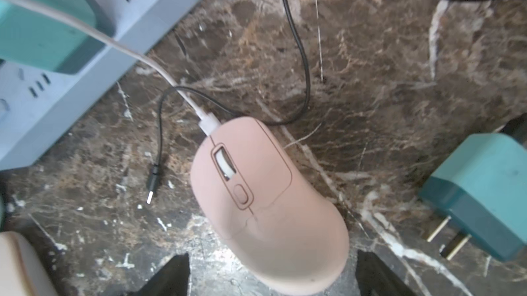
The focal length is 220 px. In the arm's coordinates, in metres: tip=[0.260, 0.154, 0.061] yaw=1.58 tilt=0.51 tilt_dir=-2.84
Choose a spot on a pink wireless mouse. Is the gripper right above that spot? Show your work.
Pink wireless mouse: at (266, 206)
Going straight down, the gripper lands at: (279, 250)
Error right in the image ≈ -0.007 m
Error up in the image ≈ 0.020 m
Image right, in the arm's axes = (cos(yaw), sin(yaw)) = (cos(1.58), sin(1.58)) = (-0.009, 1.000)
Image up, in the arm's axes = (-sin(yaw), cos(yaw)) = (-1.000, -0.009)
Move = error right * image right + error up * image up = -0.007 * (-0.009, 1.000) + 0.020 * (-1.000, -0.009) = (-0.020, -0.007) m
Target = tip + move = (0.260, 0.154) + (-0.020, -0.007) = (0.240, 0.147) m
Distance to move = sqrt((-0.020)^2 + (-0.007)^2) = 0.021 m
Lined up (within 0.02 m)? 0.021 >= 0.02, so no
